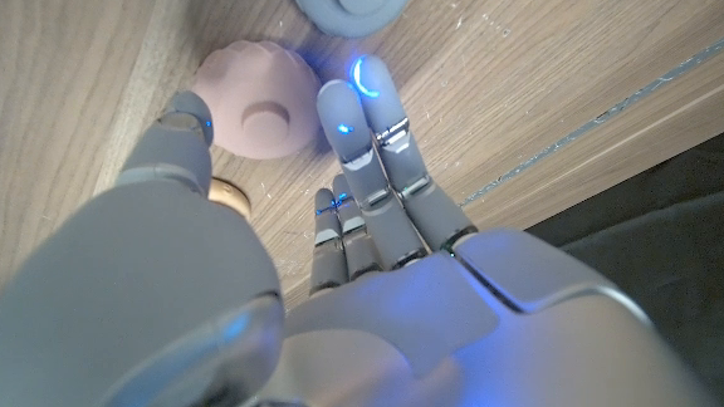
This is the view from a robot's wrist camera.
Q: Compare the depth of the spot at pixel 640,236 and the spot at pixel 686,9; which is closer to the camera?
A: the spot at pixel 686,9
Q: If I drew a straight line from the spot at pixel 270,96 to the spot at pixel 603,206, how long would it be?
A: 56.1 centimetres
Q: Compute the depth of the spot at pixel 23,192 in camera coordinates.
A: 18.6 centimetres
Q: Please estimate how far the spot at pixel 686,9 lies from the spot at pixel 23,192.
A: 47.1 centimetres
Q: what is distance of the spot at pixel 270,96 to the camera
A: 15.1 centimetres
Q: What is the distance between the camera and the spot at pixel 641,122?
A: 31.9 centimetres
